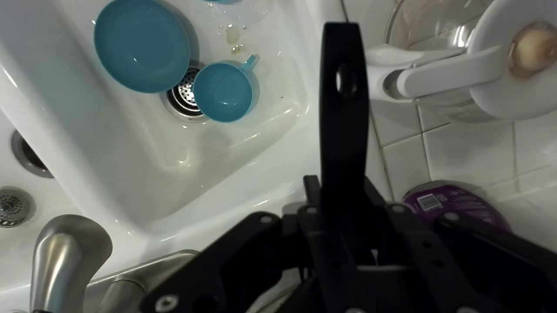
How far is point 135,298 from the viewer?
46.4 centimetres

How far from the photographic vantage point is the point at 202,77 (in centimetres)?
53.1

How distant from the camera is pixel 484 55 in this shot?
226mm

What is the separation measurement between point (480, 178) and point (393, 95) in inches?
10.66

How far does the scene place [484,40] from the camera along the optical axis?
0.225 m

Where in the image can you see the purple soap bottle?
(452, 204)

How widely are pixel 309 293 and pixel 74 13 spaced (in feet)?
1.963

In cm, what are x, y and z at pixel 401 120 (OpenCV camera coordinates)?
(15.3, -4.9, 40.4)

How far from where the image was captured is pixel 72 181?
0.454 meters

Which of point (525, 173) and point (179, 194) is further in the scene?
point (179, 194)

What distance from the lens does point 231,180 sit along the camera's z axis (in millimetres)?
545

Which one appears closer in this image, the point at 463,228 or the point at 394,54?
the point at 463,228

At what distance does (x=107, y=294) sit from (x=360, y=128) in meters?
0.483

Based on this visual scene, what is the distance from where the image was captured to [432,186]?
0.432 m

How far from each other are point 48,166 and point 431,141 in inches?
20.59

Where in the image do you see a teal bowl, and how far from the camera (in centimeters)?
(141, 45), 52.6 centimeters

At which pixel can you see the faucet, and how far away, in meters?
[69,257], 0.237 meters

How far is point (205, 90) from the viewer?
0.547 metres

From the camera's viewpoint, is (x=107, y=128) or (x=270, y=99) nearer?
(x=107, y=128)

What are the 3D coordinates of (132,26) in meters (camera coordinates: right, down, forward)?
(-0.238, -0.212, 0.512)
